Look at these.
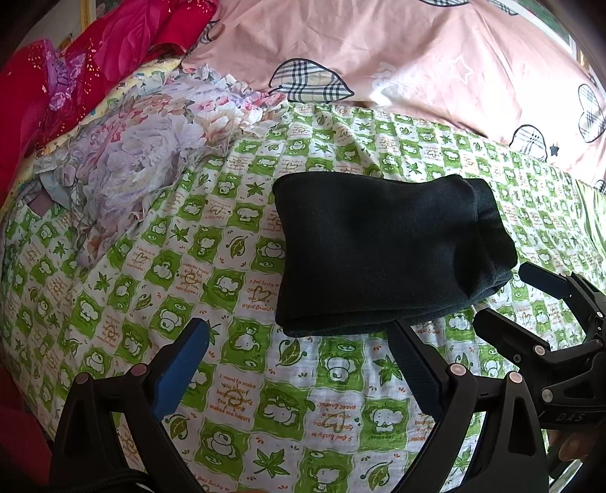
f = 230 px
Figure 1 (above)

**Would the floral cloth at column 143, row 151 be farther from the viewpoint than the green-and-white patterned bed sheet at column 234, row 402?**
yes

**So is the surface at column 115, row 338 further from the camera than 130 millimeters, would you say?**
yes

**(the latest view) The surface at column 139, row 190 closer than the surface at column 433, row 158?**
yes

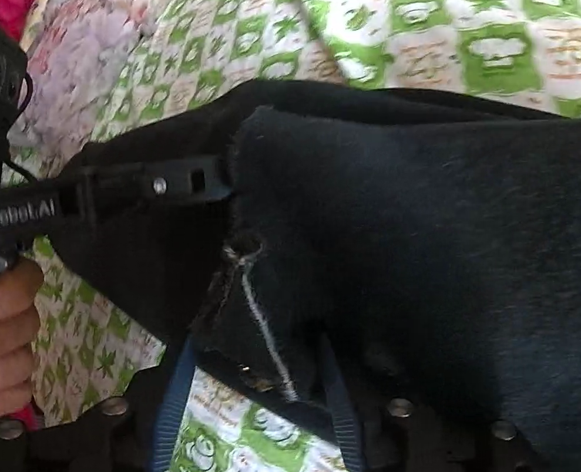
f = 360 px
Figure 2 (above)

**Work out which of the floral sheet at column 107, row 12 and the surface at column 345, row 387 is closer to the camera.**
surface at column 345, row 387

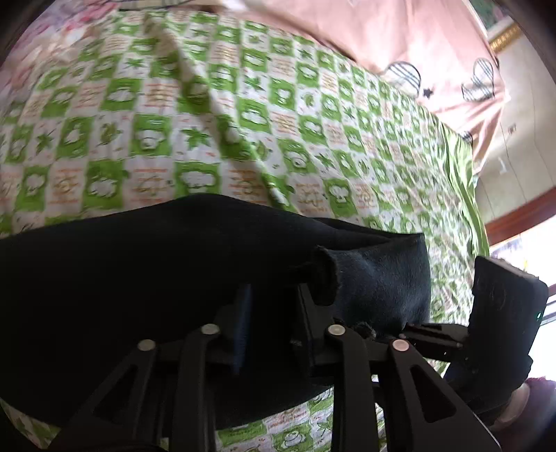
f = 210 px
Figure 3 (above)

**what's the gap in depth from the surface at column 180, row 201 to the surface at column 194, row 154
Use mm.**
32

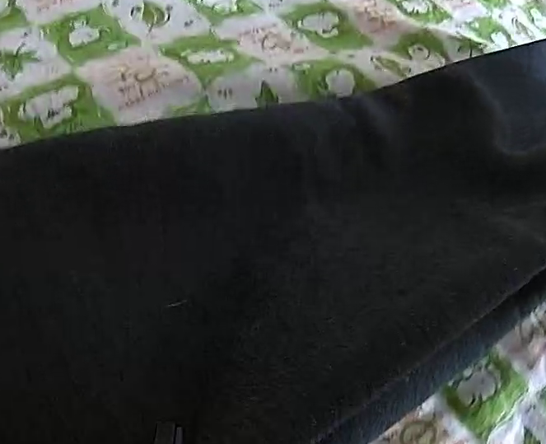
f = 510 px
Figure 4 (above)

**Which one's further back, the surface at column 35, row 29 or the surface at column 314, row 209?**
surface at column 35, row 29

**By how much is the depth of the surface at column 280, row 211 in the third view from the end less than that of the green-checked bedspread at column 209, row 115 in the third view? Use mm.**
40

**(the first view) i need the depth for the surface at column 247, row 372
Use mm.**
169

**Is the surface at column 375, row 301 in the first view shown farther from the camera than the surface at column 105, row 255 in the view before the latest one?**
yes

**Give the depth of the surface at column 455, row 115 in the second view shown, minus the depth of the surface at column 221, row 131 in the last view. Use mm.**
-54

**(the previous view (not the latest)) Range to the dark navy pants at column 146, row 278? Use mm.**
100

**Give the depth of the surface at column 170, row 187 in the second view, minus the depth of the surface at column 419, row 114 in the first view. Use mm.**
-228

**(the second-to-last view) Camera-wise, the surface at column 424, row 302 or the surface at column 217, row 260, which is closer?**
surface at column 217, row 260

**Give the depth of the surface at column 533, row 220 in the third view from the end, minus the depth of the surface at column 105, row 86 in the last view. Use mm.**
-132

